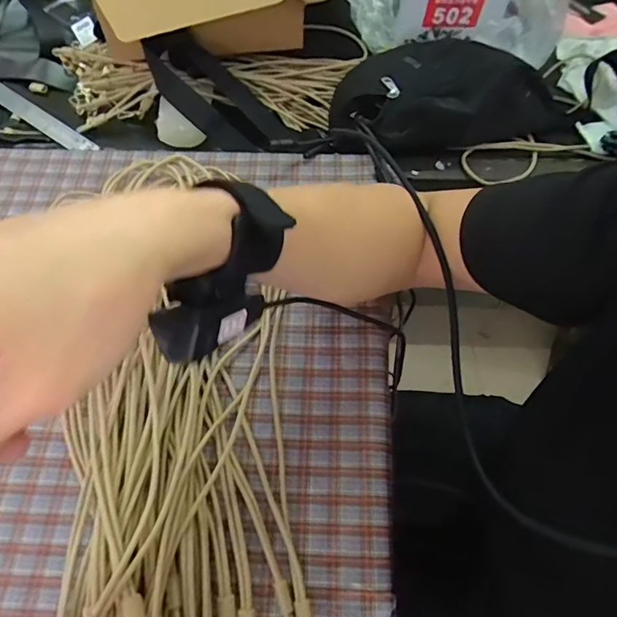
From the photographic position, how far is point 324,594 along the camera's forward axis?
0.322 meters

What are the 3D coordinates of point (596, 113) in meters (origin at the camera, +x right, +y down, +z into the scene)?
(0.377, -0.255, 0.597)

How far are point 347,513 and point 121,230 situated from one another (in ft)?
0.885

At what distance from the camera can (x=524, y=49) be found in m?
0.659

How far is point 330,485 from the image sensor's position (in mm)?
354

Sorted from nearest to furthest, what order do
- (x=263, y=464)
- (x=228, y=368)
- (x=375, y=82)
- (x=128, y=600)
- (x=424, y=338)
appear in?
(x=128, y=600), (x=263, y=464), (x=228, y=368), (x=375, y=82), (x=424, y=338)

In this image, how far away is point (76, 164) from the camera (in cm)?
51.1

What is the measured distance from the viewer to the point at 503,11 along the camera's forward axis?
0.605 metres

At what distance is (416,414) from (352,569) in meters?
0.229

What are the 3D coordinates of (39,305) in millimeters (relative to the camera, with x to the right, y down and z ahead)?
(-92, -1, 155)

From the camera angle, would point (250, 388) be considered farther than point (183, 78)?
No

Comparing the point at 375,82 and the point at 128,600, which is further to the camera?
the point at 375,82

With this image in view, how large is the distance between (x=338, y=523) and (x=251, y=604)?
3.15 inches

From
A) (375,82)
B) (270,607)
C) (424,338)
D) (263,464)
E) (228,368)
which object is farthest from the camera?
(424,338)

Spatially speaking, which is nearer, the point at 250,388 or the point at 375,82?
the point at 250,388

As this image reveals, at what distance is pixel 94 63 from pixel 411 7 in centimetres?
43.5

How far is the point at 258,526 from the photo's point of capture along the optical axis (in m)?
0.343

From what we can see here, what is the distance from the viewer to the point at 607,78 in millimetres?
592

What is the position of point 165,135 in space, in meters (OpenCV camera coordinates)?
(-0.173, -0.209, 0.551)

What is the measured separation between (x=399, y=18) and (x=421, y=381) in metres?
0.948

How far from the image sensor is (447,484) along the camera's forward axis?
459mm

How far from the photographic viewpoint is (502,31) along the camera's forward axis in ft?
2.013

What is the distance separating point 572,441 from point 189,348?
14.29 inches
